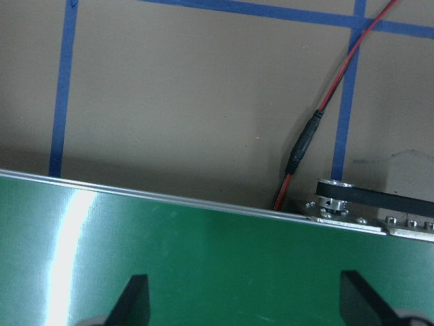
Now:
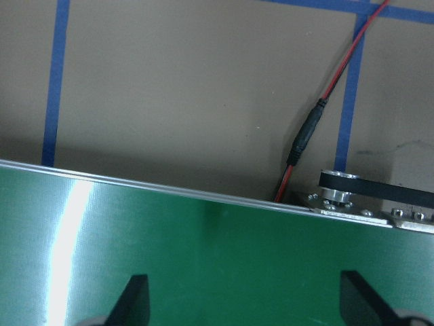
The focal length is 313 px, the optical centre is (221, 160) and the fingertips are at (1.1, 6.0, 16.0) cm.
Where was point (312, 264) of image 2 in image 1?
[311, 269]
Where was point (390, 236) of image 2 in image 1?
[385, 243]
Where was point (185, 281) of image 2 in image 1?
[185, 284]
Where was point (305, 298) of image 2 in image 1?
[305, 302]
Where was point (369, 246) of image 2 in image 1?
[366, 252]
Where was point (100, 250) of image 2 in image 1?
[101, 256]
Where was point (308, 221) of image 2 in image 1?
[306, 228]
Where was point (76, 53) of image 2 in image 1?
[83, 67]
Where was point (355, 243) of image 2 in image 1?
[352, 249]
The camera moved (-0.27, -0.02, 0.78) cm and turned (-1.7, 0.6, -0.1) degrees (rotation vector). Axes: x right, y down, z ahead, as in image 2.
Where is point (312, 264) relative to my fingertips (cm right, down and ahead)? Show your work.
Same point in image 1: (311, 269)
Lens distortion: small
Without the rotation = (311, 269) rotated by (1.7, -0.6, 0.1) degrees = (306, 259)
Shift in x = 306 - 312 = -6 px, too small to triangulate
Depth ≈ 20.4 cm
Right of the camera = (x - centre x) * depth / focal length = (312 - 221) * 20.4 / 313 = 5.9 cm
Down from the camera = (y - centre y) * depth / focal length = (264 - 160) * 20.4 / 313 = 6.8 cm
Offset = (right, down, depth) - fingertips = (5.9, 6.8, 20.4) - (1.1, 6.0, 16.0) = (4.8, 0.8, 4.4) cm
Between the fingers? no
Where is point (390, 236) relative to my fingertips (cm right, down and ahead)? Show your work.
Same point in image 1: (385, 243)
Lens distortion: small
Without the rotation = (385, 243) rotated by (1.7, -0.6, 0.1) degrees = (380, 233)
Shift in x = 380 - 390 = -10 px
Pixels from centre = 380 - 221 = 159 px
Depth = (focal length * move right - pixels from centre * move ahead) / shift = (313 * (-0.27) - 159 * 0.78) / (-10) = (-84.51 - 124.02) / (-10) = -208.53 / (-10) = 20.9 cm
Right of the camera = (x - centre x) * depth / focal length = (390 - 221) * 20.9 / 313 = 11.3 cm
Down from the camera = (y - centre y) * depth / focal length = (236 - 160) * 20.9 / 313 = 5.1 cm
Offset = (right, down, depth) - fingertips = (11.3, 5.1, 20.9) - (1.1, 6.0, 16.0) = (10.2, -0.9, 4.9) cm
Between the fingers? no
